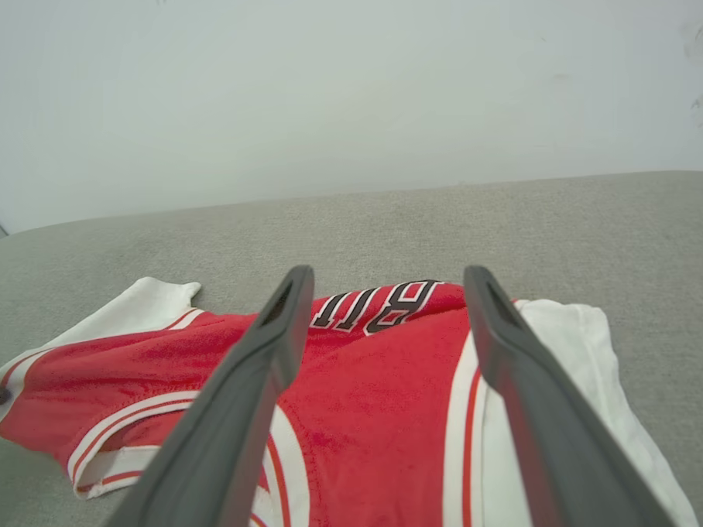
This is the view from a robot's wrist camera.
* **line length the pale wall at column 385, row 81 to the spot at pixel column 193, row 59 (cm):** 29.8
* **the spot at pixel column 49, row 501 range from camera (cm):** 23.8
* **3D dist the spot at pixel column 300, row 508 to the spot at pixel column 58, row 25 (cm):** 77.1
* **nearest to cam (the spot at pixel column 300, row 508|the pale wall at column 385, row 81):** spot at pixel column 300, row 508
* **sensor-to-spot at pixel column 193, row 59 distance (cm):** 58.7
* **nearer to lens (the spot at pixel column 22, row 508 / the spot at pixel column 58, row 25):** spot at pixel column 22, row 508
* **depth of the spot at pixel column 502, row 54 (cm):** 49.9
